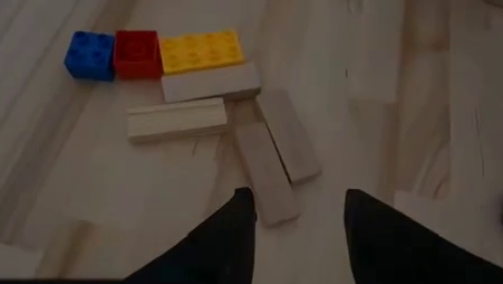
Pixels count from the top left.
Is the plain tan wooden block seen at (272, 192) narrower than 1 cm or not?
No

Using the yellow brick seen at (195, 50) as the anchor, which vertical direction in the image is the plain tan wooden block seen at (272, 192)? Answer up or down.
Down

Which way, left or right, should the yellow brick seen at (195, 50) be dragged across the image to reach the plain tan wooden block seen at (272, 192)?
Right

